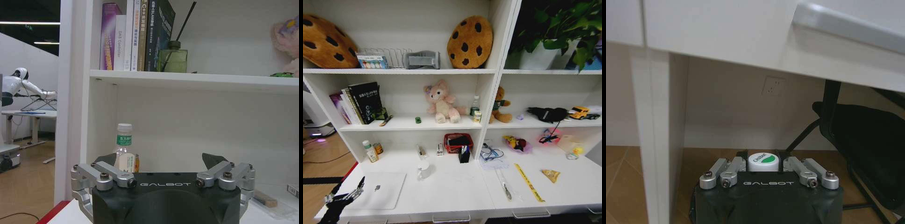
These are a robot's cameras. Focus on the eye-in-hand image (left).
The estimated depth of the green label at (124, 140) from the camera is 50 cm.
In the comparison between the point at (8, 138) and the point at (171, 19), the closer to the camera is the point at (171, 19).
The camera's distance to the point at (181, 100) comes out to 69 cm.
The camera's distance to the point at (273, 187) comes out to 64 cm.
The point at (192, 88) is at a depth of 62 cm.
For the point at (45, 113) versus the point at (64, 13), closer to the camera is the point at (64, 13).
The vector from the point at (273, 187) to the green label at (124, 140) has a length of 55 cm.
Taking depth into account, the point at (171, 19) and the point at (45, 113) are 323 cm apart.
